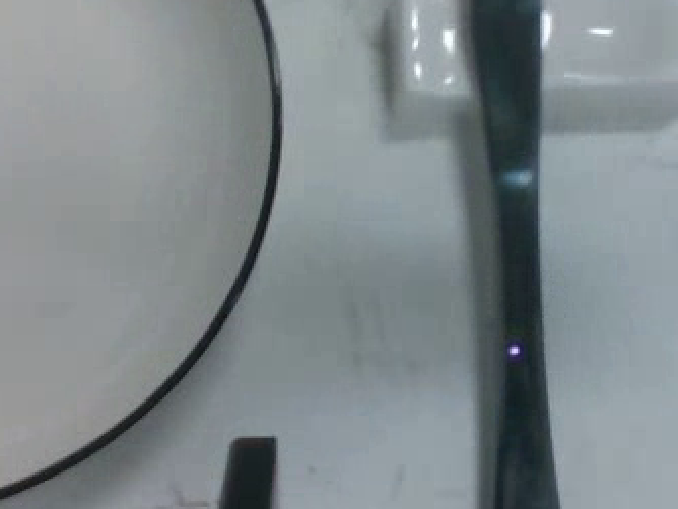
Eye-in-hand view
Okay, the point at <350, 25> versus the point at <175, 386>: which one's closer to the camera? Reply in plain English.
Between the point at <350, 25> and the point at <175, 386>, the one closer to the camera is the point at <175, 386>.
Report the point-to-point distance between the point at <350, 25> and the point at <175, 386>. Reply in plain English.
The Euclidean distance from the point at <350, 25> to the point at <175, 386> measures 10.5 centimeters.
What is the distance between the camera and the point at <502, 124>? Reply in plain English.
The distance between the camera and the point at <502, 124> comes out to 29.5 centimeters.
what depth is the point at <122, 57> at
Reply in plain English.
The point at <122, 57> sits 30.8 centimeters from the camera.
